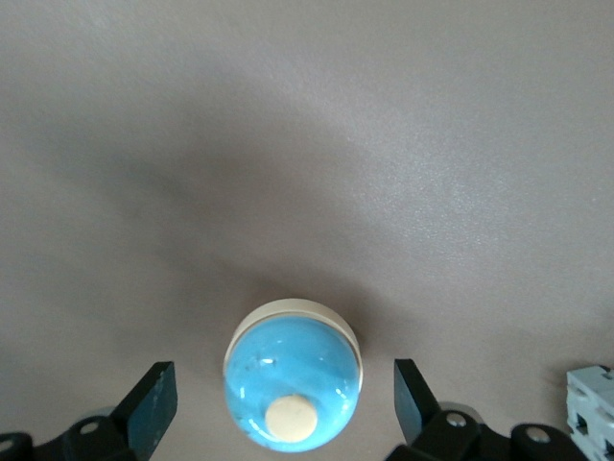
Query: What's the camera depth reading for the blue bell?
(a) 141 millimetres
(b) 72 millimetres
Result: a
Query: If I wanted my jaws lined up with the blue bell, how far would I slide sideways?
Result: Right: 5 millimetres
